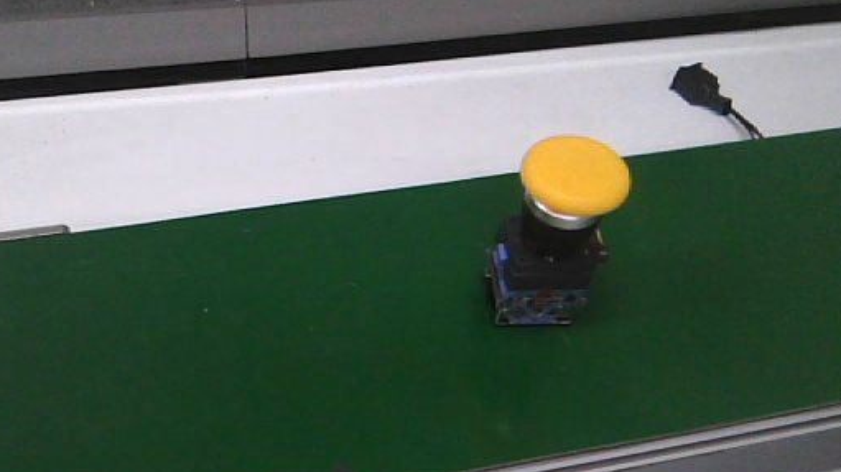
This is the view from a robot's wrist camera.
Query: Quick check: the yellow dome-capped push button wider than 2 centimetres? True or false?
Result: true
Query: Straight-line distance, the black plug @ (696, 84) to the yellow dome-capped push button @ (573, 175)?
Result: 30.4 centimetres
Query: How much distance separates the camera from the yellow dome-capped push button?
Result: 28.3 centimetres
